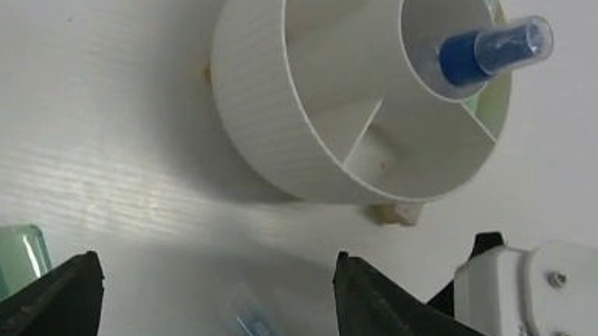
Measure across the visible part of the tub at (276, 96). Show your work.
Physical size ≈ 13.9 cm
Edge pixels: (224, 122), (489, 9)
Size in pixels = sqrt((489 - 224)^2 + (122 - 9)^2) = 288 px
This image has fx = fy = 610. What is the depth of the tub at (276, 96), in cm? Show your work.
Distance from the camera = focal length * physical size / size in pixels = 610 * 13.9 / 288 = 29.4 cm
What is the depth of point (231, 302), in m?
0.343
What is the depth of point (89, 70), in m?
0.309
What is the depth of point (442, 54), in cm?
26.7
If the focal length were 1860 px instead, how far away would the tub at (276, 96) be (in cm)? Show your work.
Distance from the camera = focal length * physical size / size in pixels = 1860 * 13.9 / 288 = 89.8 cm
